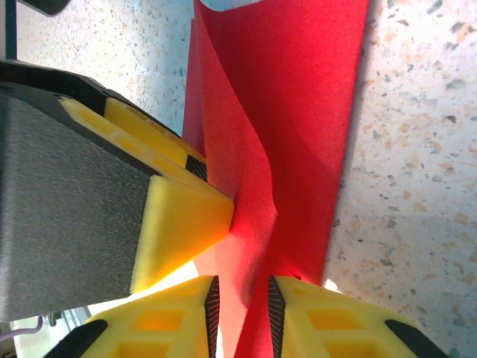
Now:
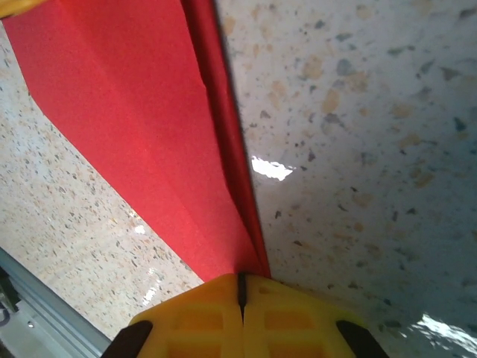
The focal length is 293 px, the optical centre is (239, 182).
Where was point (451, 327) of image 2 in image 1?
out of view
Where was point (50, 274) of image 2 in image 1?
hidden
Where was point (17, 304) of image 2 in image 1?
[57, 320]
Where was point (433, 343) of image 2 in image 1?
out of view
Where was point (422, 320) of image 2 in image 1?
out of view
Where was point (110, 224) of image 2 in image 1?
hidden
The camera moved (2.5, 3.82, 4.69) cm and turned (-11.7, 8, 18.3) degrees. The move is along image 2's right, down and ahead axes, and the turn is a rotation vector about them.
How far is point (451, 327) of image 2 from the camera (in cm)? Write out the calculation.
Same point in image 1: out of view, so can't triangulate
Depth by eye: about 6.2 cm
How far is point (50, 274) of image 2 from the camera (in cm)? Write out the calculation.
Same point in image 1: hidden, so can't triangulate
Depth by eye: about 22.4 cm
